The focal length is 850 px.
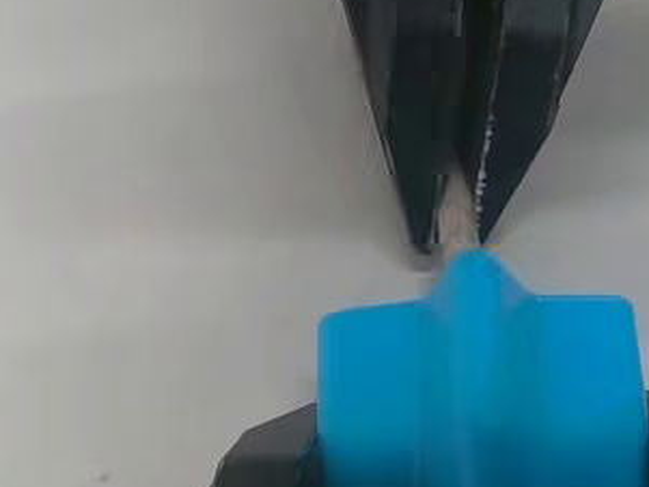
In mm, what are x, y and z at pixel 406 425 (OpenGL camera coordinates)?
(8, -17, -77)

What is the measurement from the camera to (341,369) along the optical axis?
0.269ft

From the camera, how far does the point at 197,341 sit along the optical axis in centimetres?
10.8

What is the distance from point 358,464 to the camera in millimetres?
76

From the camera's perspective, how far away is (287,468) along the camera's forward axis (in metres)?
0.071

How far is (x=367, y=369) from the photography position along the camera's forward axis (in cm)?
8.1

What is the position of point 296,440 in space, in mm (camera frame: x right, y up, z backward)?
(-3, -18, -77)

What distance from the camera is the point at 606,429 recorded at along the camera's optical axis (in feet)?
0.241

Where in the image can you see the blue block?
[484,412]

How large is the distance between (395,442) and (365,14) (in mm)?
45

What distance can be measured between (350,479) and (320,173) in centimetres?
5.1

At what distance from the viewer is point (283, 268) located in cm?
11.1

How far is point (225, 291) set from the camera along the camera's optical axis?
0.364 ft
